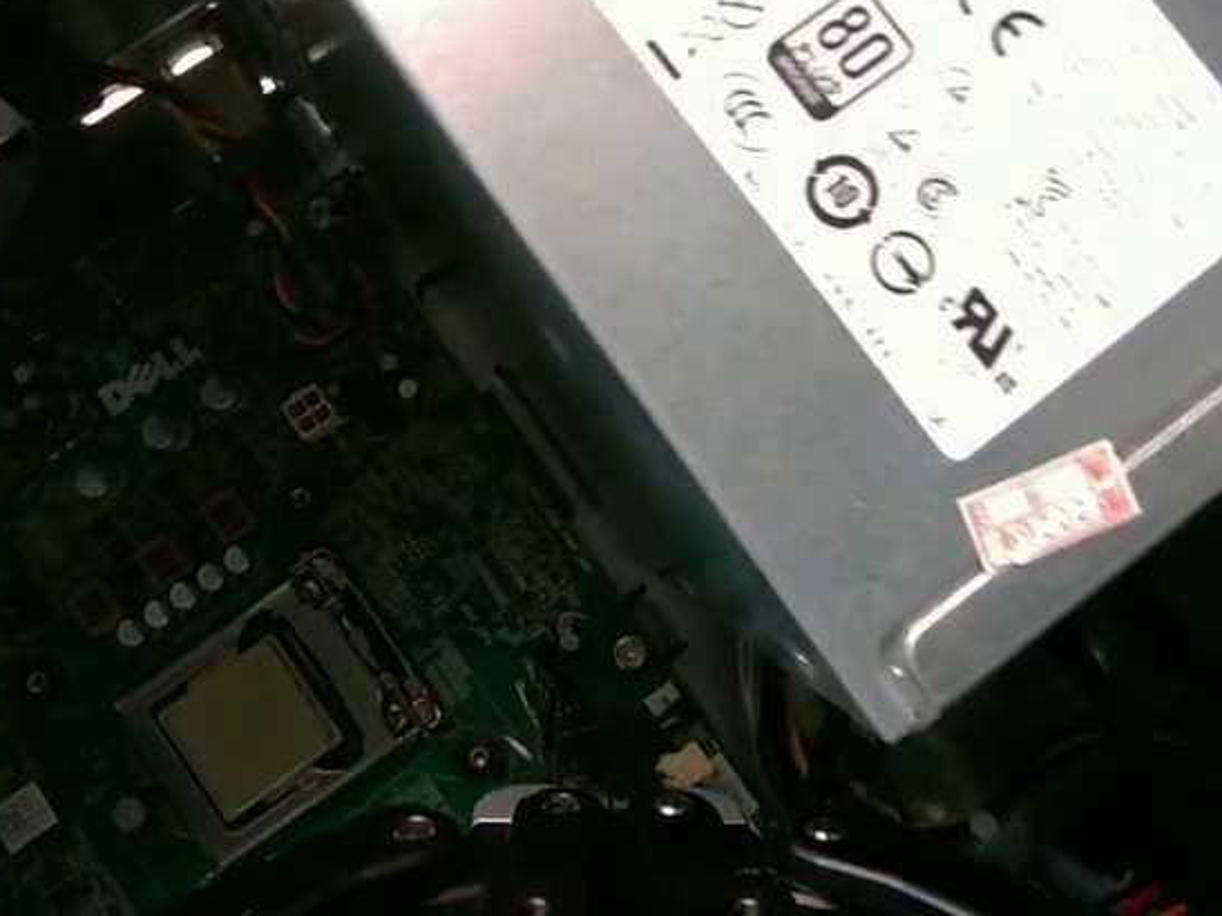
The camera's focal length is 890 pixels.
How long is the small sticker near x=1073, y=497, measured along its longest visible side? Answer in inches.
0.6 inches
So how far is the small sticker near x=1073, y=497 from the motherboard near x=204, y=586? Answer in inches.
7.2 inches
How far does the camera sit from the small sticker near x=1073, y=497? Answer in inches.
3.0 inches
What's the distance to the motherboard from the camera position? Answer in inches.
8.0 inches
